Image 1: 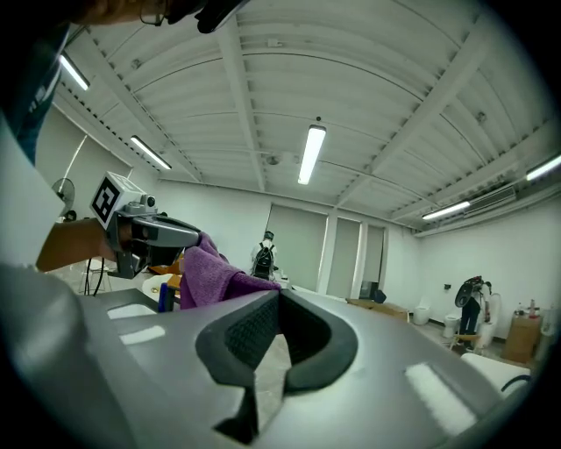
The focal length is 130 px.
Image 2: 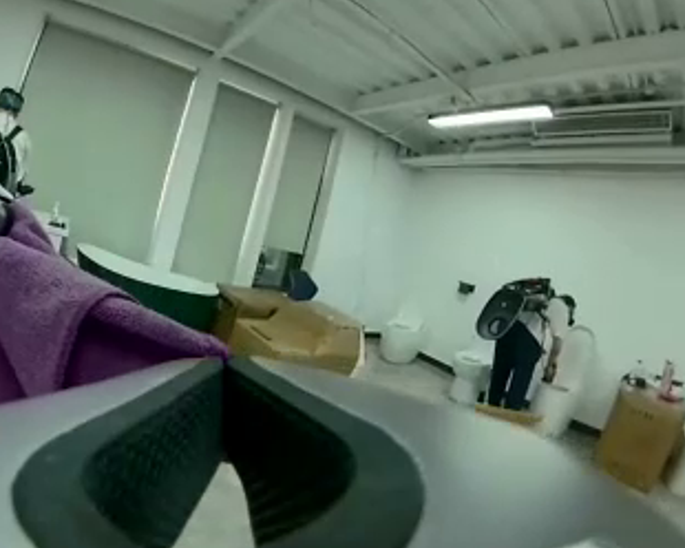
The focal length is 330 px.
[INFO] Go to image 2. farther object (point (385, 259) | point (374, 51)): point (385, 259)
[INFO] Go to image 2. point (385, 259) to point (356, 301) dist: 0.75 m
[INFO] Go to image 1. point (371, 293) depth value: 3.20 m
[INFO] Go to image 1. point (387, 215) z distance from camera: 3.22 m
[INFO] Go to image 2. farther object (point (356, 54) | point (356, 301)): point (356, 301)
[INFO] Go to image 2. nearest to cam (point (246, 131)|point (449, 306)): point (246, 131)
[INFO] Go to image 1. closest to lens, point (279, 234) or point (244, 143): point (244, 143)
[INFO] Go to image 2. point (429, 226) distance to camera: 4.90 m
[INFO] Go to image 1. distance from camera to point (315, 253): 3.41 m
